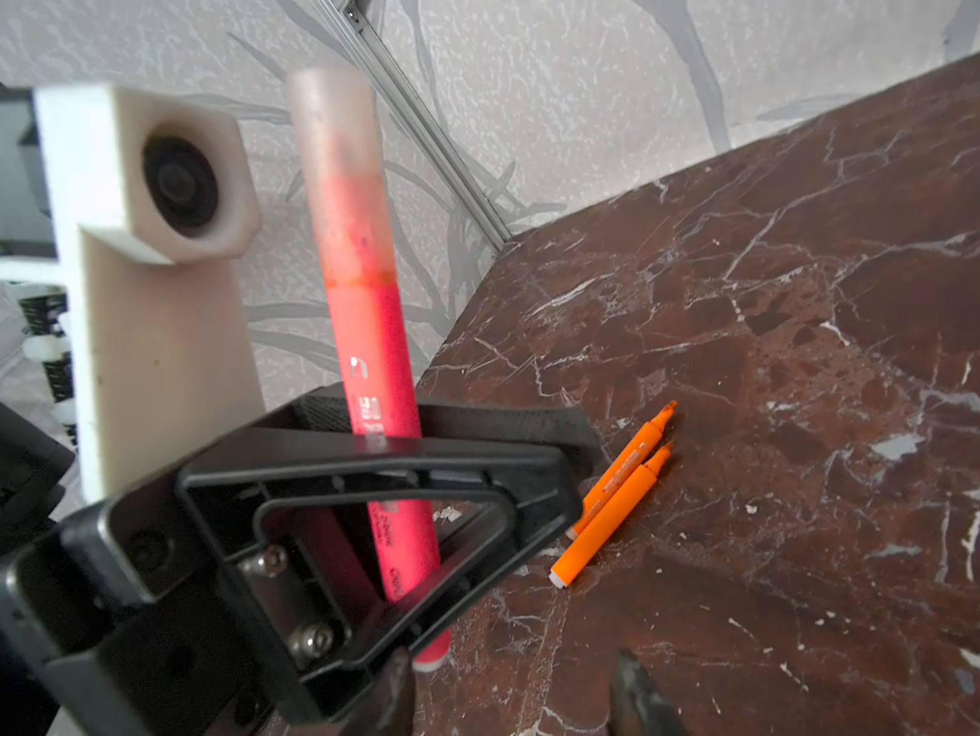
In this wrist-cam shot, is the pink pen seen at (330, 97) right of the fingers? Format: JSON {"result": false}
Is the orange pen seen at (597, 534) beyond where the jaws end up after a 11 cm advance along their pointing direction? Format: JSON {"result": true}
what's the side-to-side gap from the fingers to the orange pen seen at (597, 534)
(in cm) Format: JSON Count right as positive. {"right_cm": 6.5}
